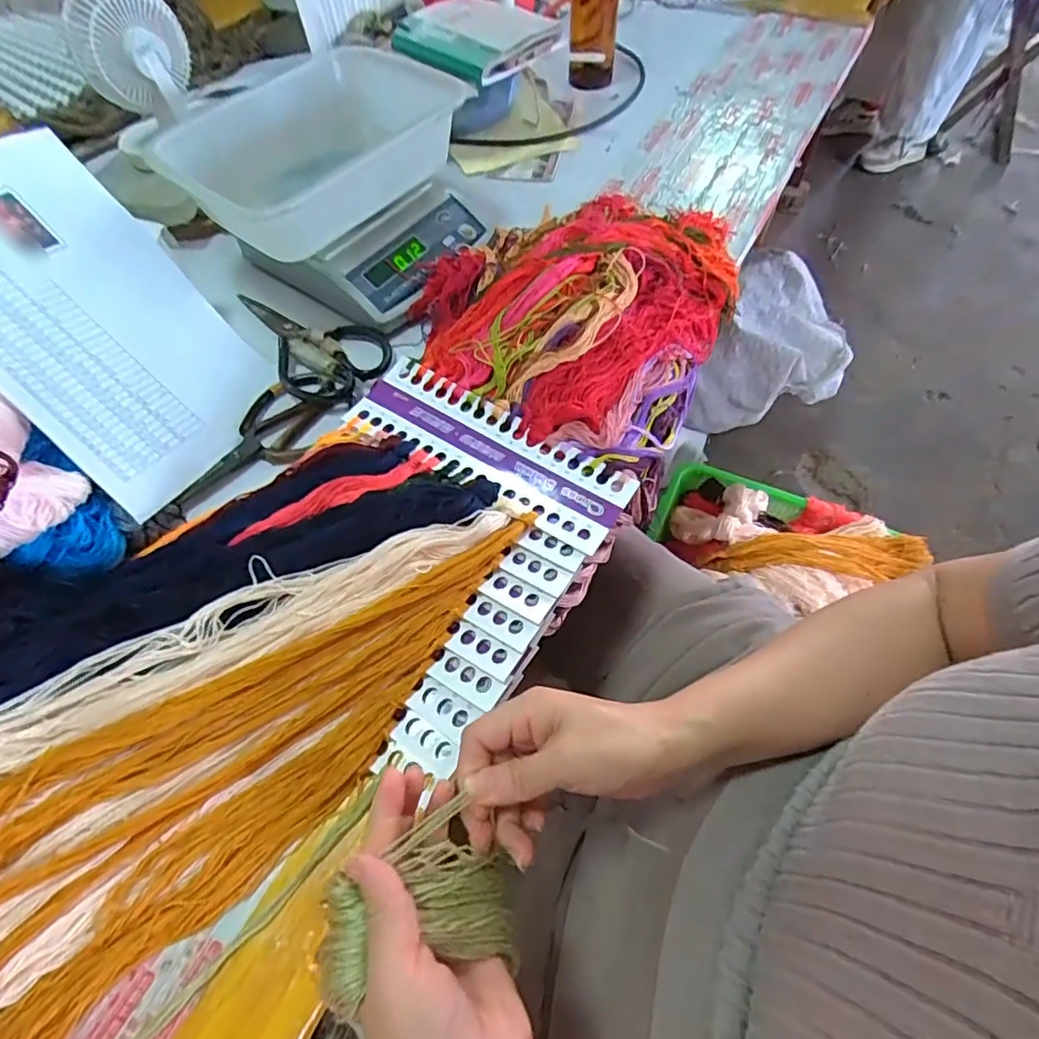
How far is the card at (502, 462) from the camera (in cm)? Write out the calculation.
Endpoints: (369, 389), (618, 520)
Real size ≈ 23.3 cm
Size in the image = sqrt((618 - 369)^2 + (520 - 389)^2) = 281 px
Focal length ≈ 580 px
Distance from the camera = focal length * real size / size in the image = 580 * 23.3 / 281 = 48.1 cm
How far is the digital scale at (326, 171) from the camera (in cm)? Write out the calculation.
Endpoints: (210, 219), (437, 69)
Real size ≈ 28.5 cm
Size in the image = sqrt((437 - 210)^2 + (219 - 69)^2) = 272 px
Distance from the camera = focal length * real size / size in the image = 580 * 28.5 / 272 = 60.8 cm
